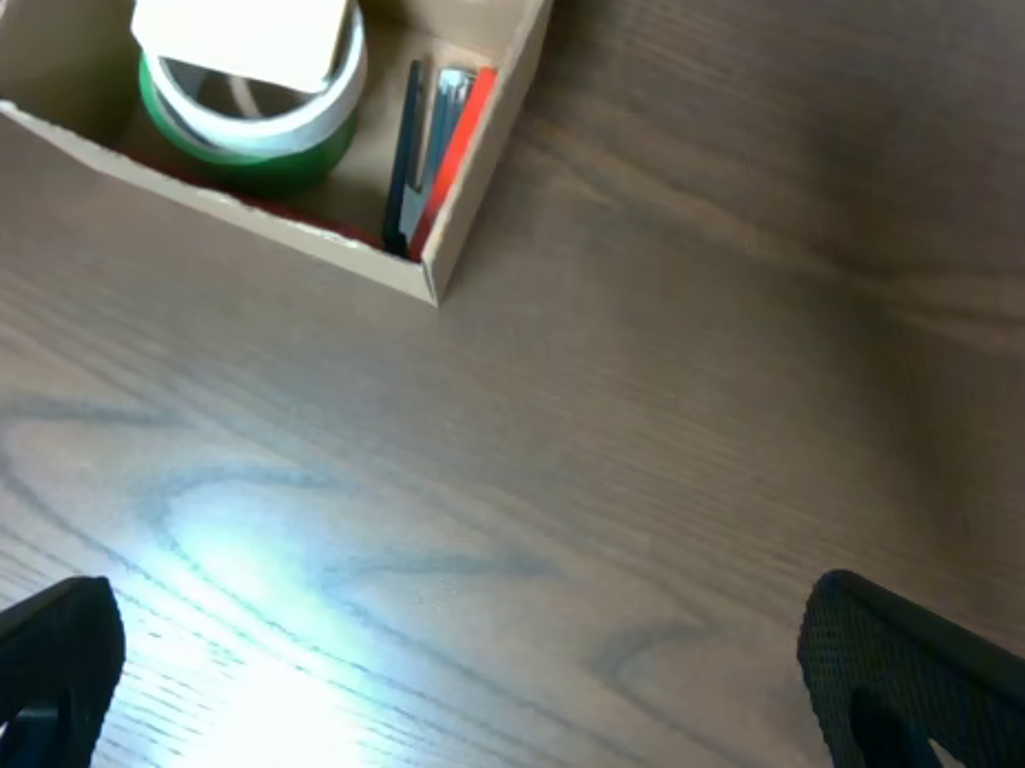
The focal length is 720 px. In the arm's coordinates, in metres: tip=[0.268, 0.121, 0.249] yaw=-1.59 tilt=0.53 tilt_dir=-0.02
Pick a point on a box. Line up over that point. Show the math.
Box: pixel (52, 71)
Where the gripper would land: (458, 493)
Gap right in the picture ≈ -0.173 m
Gap up in the picture ≈ 0.180 m
Picture right, in the arm's axes = (cos(yaw), sin(yaw)) = (cos(-1.59), sin(-1.59)) = (-0.019, -1.000)
Picture up, in the arm's axes = (-sin(yaw), cos(yaw)) = (1.000, -0.019)
Move = gap right × picture right + gap up × picture up = -0.173 × (-0.019, -1.000) + 0.180 × (1.000, -0.019) = (0.183, 0.170) m
Goal = tip + move = (0.268, 0.121) + (0.183, 0.170) = (0.451, 0.291) m
Distance to move = √(0.183² + 0.170²) = 0.250 m
Lined up before moving (within 0.02 m)? 0.250 ≥ 0.02, so no
